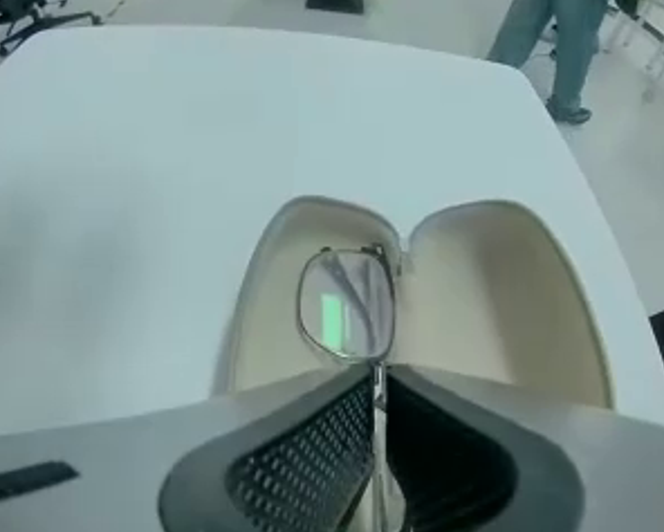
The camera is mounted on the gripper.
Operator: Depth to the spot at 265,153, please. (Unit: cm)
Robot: 22.5 centimetres
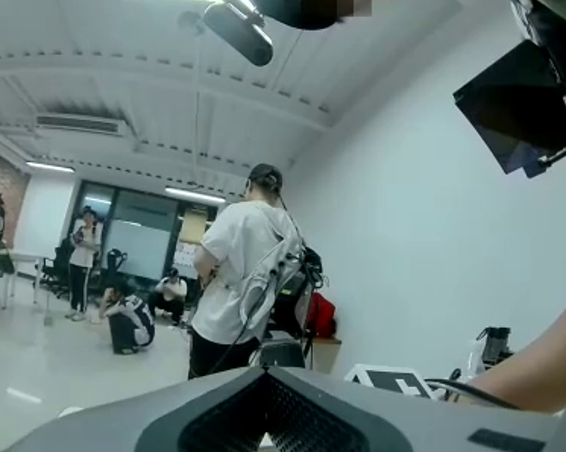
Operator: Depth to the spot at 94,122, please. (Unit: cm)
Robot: 229.6 centimetres
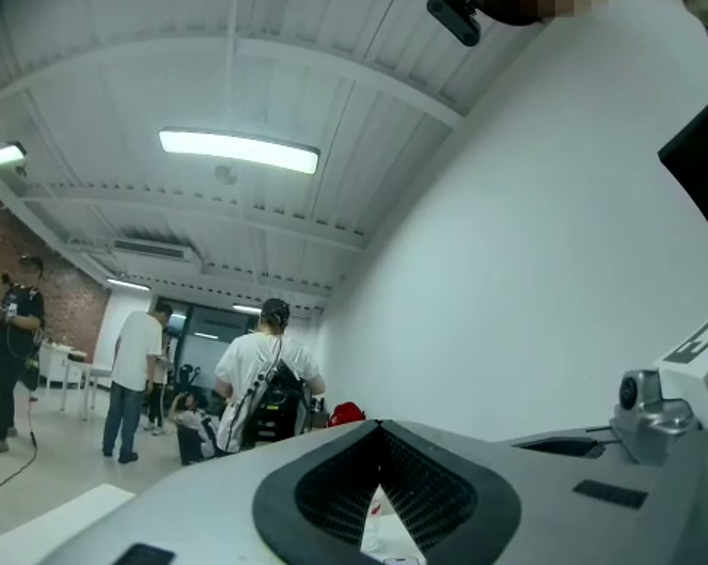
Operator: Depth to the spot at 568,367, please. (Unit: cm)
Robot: 40.2 centimetres
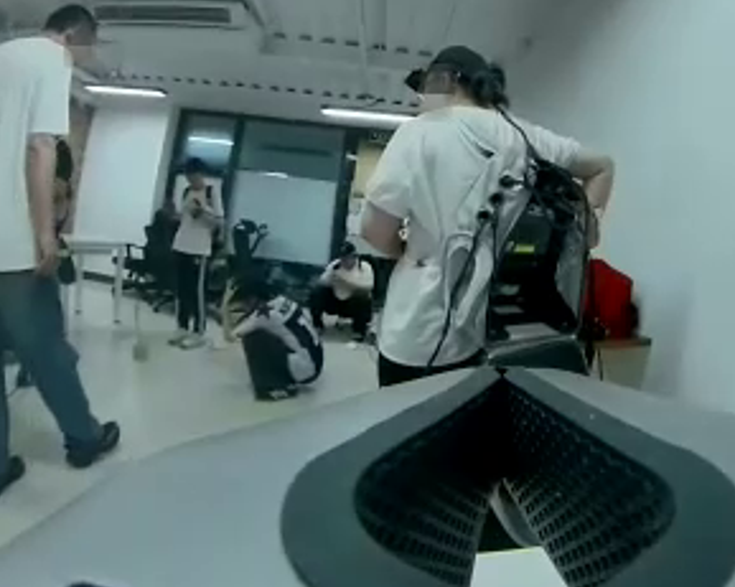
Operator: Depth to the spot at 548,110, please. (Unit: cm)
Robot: 212.0 centimetres
